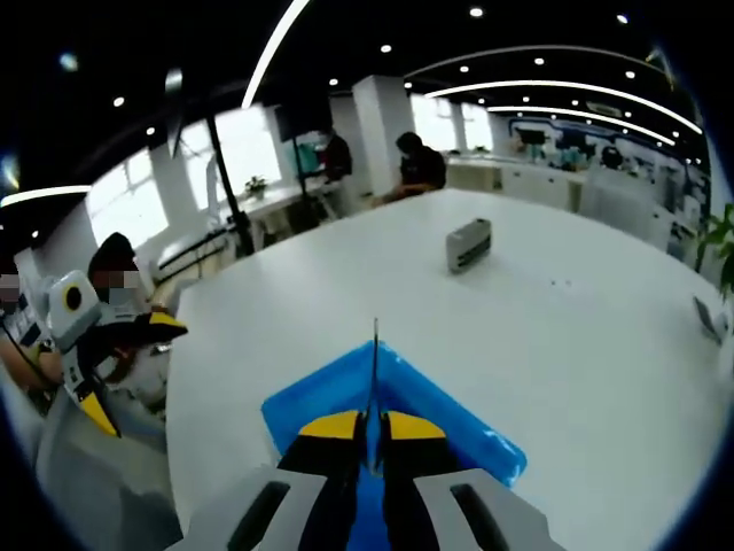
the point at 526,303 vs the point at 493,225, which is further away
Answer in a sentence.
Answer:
It would be the point at 493,225.
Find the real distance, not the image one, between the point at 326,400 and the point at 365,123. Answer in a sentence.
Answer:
They're about 417.4 cm apart.
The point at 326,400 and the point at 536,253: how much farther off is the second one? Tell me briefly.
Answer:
by 21.1 cm
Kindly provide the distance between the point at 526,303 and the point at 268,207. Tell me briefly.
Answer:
Straight line: 201.5 cm.
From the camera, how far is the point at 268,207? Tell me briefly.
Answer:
Approximately 183.7 cm.
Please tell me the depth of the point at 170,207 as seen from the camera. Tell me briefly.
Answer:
Somewhere near 275.7 cm.
